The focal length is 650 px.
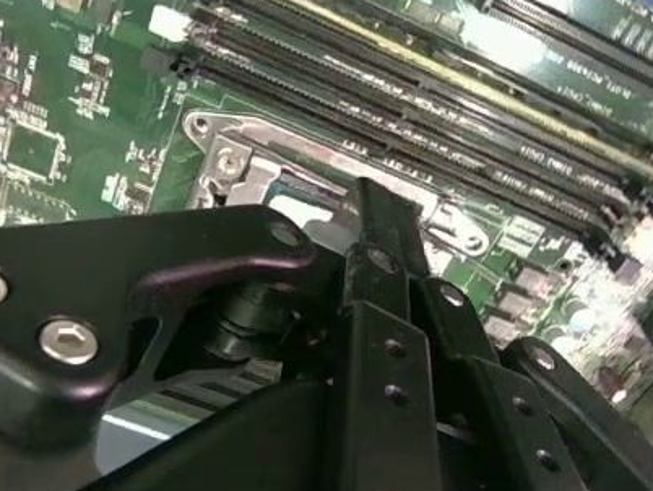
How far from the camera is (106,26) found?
183 millimetres

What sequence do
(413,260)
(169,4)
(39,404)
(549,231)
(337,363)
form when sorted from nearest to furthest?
(39,404) → (337,363) → (413,260) → (169,4) → (549,231)

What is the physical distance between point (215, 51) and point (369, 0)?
0.046 metres

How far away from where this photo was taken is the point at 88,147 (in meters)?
0.201

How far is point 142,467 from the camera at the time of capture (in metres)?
0.068

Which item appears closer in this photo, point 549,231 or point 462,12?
point 462,12

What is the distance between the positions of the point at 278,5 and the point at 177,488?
142mm

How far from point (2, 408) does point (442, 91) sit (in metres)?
0.150

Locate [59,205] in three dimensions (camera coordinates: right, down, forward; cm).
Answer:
(-8.8, -1.3, 21.1)

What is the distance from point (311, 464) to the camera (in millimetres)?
78

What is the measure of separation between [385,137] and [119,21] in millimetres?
83

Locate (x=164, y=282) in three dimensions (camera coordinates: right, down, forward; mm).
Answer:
(-23, 5, 91)

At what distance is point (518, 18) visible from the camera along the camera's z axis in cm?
17.1

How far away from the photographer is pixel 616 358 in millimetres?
234

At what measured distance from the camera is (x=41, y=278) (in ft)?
0.259

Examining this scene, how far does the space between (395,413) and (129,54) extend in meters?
0.146

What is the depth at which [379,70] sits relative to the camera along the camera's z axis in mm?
184

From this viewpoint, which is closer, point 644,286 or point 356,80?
point 356,80

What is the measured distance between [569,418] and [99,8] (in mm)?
159

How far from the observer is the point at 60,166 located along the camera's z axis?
8.07 inches

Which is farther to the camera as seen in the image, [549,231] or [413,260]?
[549,231]

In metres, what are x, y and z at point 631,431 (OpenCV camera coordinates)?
(0.053, 0.032, 0.110)

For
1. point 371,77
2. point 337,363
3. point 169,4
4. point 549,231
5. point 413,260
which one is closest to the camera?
point 337,363
